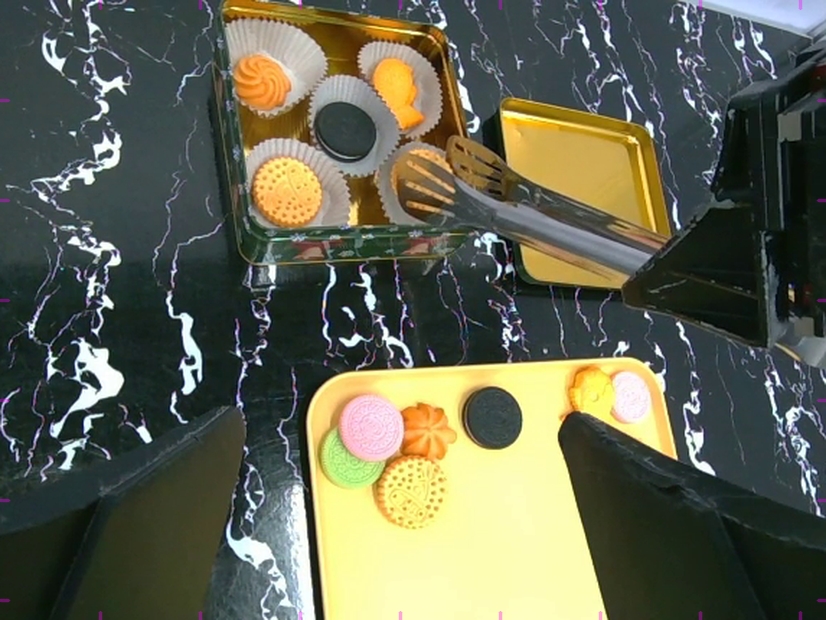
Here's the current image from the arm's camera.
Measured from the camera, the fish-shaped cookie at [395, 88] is 0.439 metres away.
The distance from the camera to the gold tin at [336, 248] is 0.383 metres.
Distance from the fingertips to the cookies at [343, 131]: 0.326 metres.
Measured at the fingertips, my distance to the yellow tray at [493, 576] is 0.286 metres.
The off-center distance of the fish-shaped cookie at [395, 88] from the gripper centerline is 0.012 metres left.
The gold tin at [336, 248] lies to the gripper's left.
